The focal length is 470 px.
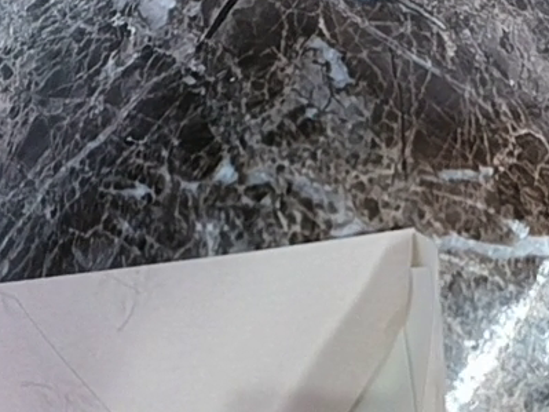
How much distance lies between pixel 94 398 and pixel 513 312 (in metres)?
0.10

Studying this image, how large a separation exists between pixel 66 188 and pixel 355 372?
0.266 ft

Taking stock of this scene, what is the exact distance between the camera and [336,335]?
99mm

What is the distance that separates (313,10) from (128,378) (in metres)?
0.10

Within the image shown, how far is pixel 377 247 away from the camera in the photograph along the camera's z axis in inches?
4.07

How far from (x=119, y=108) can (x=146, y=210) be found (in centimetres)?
2.7

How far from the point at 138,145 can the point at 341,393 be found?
7.4 cm

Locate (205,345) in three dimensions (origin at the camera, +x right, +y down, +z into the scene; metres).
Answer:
(-0.015, 0.030, 0.099)

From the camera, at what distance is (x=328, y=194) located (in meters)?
0.11

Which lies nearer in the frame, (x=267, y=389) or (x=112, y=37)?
(x=267, y=389)

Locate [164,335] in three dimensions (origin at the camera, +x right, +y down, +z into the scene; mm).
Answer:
(-25, 28, 100)

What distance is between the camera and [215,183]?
10.8 centimetres

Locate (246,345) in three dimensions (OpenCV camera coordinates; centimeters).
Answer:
(-0.6, 3.0, 9.9)

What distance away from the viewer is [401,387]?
0.10 meters

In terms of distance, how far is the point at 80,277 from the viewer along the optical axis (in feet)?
0.34

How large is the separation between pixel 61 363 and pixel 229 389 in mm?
41

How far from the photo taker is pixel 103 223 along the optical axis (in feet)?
0.35

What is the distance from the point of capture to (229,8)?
0.383 ft

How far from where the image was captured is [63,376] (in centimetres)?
9.8
